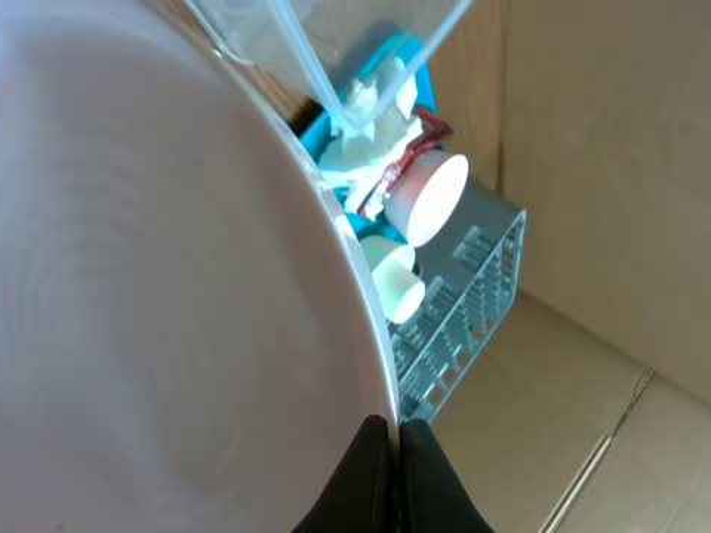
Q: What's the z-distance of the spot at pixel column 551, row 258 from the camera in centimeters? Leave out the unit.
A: 98.1
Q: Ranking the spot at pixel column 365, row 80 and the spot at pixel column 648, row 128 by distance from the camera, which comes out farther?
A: spot at pixel column 648, row 128
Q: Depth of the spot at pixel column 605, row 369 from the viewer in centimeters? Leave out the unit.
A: 114.2
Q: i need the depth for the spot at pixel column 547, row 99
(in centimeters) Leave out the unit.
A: 61.7
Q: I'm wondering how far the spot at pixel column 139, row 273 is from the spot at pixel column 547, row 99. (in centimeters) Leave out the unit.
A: 62.4
